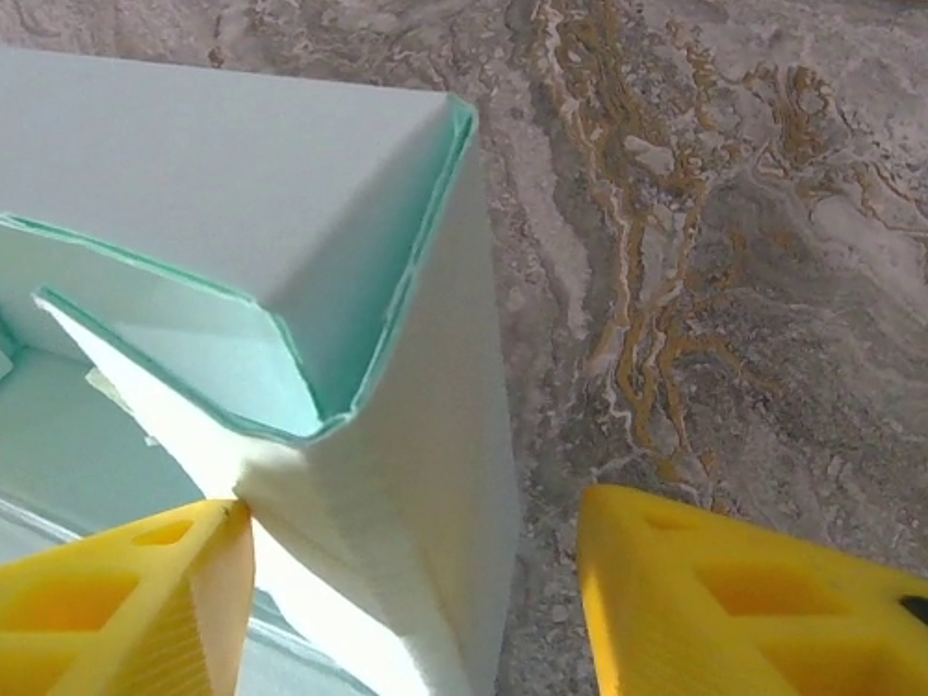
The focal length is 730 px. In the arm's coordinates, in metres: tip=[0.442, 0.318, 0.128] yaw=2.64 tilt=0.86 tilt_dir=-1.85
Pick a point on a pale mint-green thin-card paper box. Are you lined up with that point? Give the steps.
Pale mint-green thin-card paper box: at (167, 286)
Going straight down, the gripper lands at: (415, 525)
Offset right in the image ≈ -0.017 m
Offset up in the image ≈ 0.023 m
Image right, in the arm's axes = (cos(yaw), sin(yaw)) = (cos(2.64), sin(2.64)) = (-0.877, 0.481)
Image up, in the arm's axes = (-sin(yaw), cos(yaw)) = (-0.481, -0.877)
Move = offset right × image right + offset up × image up = -0.017 × (-0.877, 0.481) + 0.023 × (-0.481, -0.877) = (0.004, -0.028) m
Goal = tip + move = (0.442, 0.318) + (0.004, -0.028) = (0.446, 0.290) m
Length of the move = √(0.004² + (-0.028)²) = 0.028 m
Lined up (within 0.02 m)? 0.028 ≥ 0.02, so no
